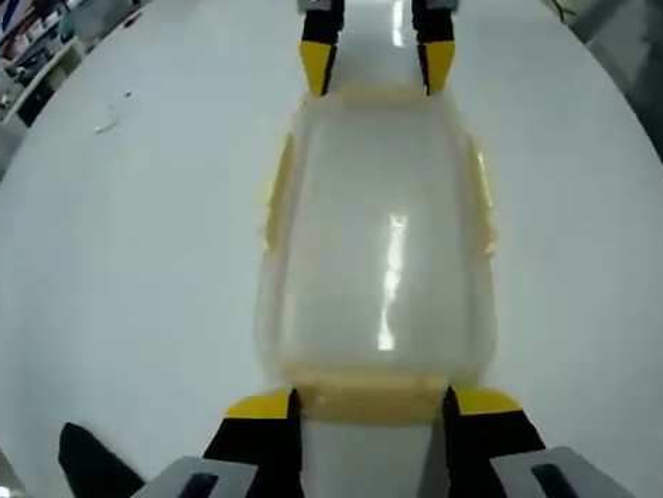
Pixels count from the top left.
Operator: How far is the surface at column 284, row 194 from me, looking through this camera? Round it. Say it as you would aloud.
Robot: seventeen centimetres
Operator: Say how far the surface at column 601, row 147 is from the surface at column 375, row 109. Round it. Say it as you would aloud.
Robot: nineteen centimetres
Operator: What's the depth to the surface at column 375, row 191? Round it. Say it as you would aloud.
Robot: sixteen centimetres
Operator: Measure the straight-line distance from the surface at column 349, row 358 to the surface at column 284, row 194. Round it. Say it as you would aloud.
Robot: ten centimetres
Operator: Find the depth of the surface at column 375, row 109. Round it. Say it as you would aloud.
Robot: nineteen centimetres
